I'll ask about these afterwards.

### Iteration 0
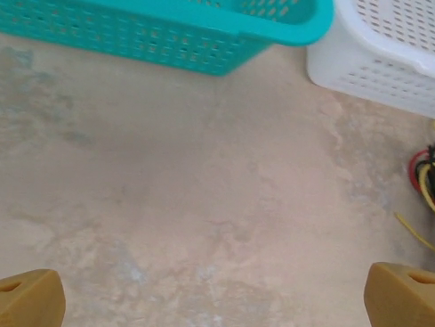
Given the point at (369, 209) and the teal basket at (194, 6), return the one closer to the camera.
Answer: The teal basket at (194, 6).
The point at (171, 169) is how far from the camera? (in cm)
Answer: 26.4 cm.
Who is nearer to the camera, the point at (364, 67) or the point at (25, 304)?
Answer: The point at (25, 304).

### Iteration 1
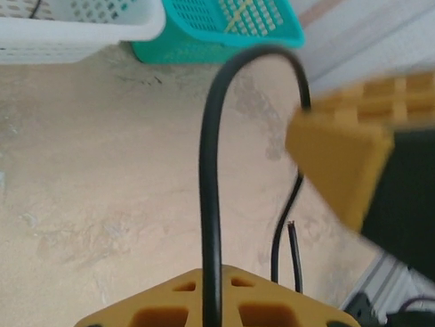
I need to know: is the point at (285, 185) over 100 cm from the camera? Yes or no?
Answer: No.
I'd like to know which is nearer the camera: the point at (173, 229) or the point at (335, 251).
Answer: The point at (173, 229).

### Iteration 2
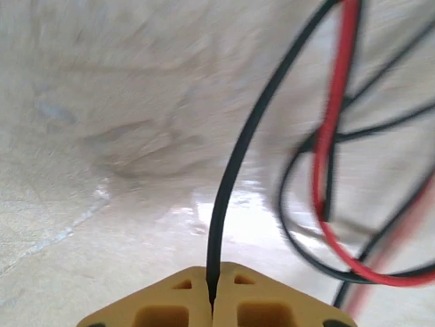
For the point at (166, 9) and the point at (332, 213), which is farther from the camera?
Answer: The point at (332, 213).
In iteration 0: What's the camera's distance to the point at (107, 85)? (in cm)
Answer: 26.9 cm.

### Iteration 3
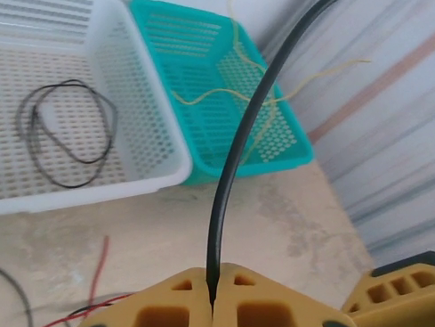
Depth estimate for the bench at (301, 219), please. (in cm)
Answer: 67.5 cm.
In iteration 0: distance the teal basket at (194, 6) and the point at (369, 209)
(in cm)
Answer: 22.5 cm.
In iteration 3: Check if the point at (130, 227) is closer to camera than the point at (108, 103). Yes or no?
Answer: Yes.

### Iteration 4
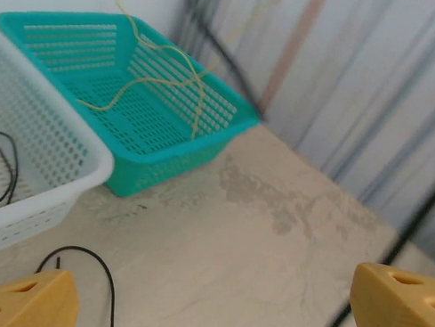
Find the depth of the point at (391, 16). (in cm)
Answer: 59.4 cm.
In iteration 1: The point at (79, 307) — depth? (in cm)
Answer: 27.5 cm.
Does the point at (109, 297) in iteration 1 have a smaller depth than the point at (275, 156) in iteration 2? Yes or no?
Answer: No.
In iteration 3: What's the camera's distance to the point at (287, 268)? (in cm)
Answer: 59.2 cm.
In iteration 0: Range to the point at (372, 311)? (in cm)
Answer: 9.3 cm.
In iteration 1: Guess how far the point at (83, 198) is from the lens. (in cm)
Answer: 30.8 cm.
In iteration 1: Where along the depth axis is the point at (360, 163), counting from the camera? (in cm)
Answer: 9.6 cm.
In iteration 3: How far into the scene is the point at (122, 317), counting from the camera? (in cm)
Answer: 6.6 cm.
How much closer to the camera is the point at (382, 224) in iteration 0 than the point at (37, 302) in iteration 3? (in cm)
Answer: 7.1 cm.
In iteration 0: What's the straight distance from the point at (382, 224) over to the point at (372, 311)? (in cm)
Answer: 23.4 cm.
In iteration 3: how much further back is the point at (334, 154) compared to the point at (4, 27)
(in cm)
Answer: 35.3 cm.
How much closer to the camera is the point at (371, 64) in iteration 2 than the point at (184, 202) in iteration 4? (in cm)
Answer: 37.3 cm.
